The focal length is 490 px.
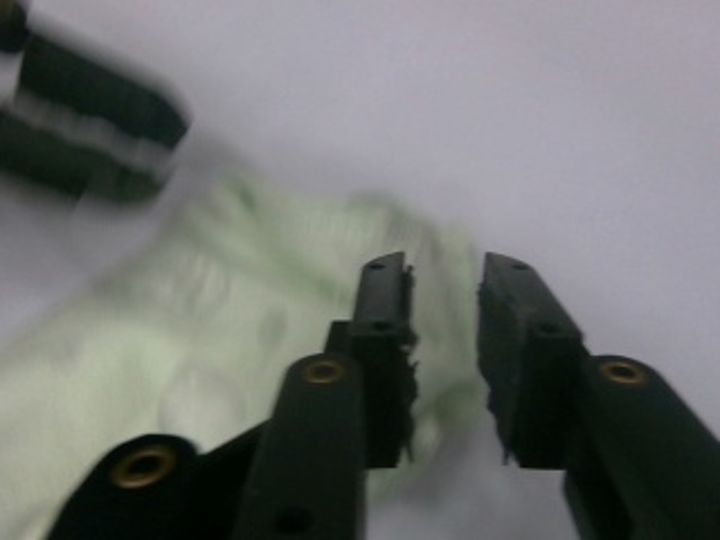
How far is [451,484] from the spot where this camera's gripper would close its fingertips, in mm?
60

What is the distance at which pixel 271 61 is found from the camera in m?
0.21

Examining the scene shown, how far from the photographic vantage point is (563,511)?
0.427ft

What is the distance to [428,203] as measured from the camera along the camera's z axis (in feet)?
0.58

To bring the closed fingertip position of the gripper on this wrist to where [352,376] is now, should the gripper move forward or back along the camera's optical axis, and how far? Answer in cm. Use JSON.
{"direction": "back", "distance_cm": 4.2}

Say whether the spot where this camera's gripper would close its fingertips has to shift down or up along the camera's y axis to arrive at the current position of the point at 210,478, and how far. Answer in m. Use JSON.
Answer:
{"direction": "down", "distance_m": 0.018}

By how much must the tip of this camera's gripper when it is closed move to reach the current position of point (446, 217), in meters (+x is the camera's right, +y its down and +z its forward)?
(0.014, -0.025, 0.061)

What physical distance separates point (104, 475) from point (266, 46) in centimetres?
20.5

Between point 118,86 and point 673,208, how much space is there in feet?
0.61

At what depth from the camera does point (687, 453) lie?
0.168ft

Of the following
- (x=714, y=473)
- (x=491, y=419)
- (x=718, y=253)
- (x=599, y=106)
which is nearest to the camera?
(x=714, y=473)

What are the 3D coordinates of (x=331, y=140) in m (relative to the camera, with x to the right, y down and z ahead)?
(-0.011, -0.051, 0.193)

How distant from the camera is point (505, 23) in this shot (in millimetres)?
222

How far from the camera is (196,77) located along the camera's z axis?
0.21m

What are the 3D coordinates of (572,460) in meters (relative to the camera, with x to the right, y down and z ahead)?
(0.032, 0.028, 0.070)

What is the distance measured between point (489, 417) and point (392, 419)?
0.07m

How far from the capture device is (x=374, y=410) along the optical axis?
2.93 inches

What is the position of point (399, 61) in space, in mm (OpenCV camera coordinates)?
(18, -91, 213)

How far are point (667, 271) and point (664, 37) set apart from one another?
0.408ft

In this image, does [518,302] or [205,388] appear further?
[205,388]

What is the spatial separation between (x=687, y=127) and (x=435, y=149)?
104mm

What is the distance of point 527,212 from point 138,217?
13.9cm

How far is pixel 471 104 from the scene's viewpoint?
200mm

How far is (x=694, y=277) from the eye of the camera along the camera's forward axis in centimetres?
15.9

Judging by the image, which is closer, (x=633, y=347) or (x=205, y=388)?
(x=205, y=388)

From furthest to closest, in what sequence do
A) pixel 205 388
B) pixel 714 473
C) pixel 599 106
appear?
pixel 599 106 → pixel 205 388 → pixel 714 473

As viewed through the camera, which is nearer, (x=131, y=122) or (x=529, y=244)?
(x=131, y=122)
